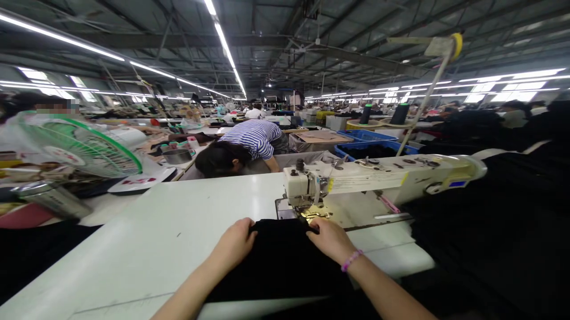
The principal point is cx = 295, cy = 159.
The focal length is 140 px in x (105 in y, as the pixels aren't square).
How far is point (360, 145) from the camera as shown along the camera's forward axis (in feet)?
4.548

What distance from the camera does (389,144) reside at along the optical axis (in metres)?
1.644

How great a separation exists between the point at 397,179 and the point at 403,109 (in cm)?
45.3

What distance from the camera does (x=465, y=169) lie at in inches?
16.23

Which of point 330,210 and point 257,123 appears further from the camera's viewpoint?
point 257,123

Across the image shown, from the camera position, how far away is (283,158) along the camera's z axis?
3.489ft

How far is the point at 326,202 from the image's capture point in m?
0.491

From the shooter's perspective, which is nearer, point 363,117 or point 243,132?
point 363,117

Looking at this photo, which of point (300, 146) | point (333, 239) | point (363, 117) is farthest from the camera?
point (300, 146)

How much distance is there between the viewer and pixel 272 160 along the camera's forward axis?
0.908 m

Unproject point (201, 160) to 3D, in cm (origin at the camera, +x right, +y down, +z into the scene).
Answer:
(-43.5, 0.9, 64.2)

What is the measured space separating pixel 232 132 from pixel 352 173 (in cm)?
74.8

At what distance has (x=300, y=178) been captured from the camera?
0.305m

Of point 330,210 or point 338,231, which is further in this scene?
point 330,210

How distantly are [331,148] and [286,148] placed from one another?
1.715 feet

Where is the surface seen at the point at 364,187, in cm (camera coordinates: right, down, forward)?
(17.9, 9.7, 35.5)

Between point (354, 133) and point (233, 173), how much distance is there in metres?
1.953

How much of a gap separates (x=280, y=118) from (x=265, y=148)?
4.115 ft

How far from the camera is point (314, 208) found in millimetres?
460

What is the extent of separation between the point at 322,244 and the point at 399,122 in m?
0.690

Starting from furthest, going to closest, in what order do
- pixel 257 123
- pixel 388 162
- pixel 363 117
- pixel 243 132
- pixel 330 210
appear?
pixel 257 123
pixel 243 132
pixel 363 117
pixel 330 210
pixel 388 162

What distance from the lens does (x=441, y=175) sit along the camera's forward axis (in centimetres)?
38.8

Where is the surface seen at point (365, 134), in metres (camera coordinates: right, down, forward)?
(1.090, -0.505, 2.143)
